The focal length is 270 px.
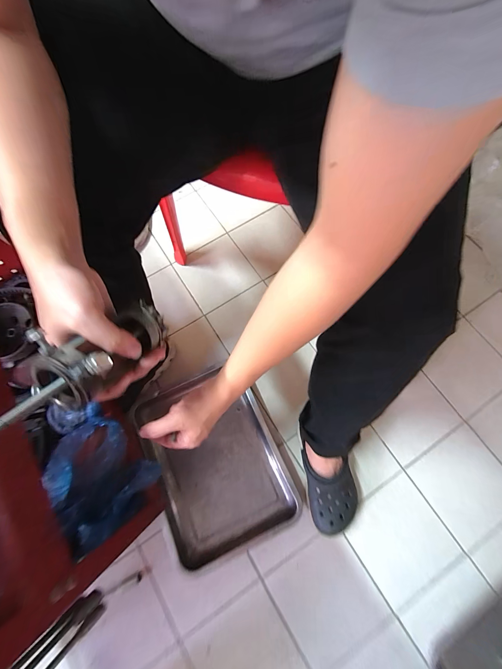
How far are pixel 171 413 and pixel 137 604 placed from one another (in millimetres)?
515

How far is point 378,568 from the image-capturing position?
0.58 meters

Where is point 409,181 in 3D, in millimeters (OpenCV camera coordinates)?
(101, -97, 173)

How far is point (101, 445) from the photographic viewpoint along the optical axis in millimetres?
522

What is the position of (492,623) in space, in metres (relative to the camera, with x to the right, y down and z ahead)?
(0.470, 0.563, 0.533)

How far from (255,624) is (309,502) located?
0.826 ft

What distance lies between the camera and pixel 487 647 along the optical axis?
523mm

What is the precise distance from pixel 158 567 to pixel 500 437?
2.737ft

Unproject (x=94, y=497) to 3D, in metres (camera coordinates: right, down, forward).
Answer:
(-0.280, 0.291, 0.488)

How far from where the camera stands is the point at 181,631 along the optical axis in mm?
548

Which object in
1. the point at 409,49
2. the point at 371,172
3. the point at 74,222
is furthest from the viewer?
the point at 74,222

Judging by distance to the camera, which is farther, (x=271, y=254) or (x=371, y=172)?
(x=271, y=254)

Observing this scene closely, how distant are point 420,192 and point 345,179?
1.92 inches

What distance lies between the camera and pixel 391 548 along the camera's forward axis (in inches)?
23.18

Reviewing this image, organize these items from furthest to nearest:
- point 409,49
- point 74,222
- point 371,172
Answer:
point 74,222 > point 371,172 > point 409,49

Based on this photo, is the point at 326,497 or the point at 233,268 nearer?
the point at 326,497

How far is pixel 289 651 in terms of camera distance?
0.53 metres

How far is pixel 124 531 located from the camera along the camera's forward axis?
40.3 centimetres

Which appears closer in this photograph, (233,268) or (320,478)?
(320,478)

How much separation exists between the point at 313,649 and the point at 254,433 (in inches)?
16.12

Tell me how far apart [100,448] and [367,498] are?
0.58m

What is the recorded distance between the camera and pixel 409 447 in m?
0.65

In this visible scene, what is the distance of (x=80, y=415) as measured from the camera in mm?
582
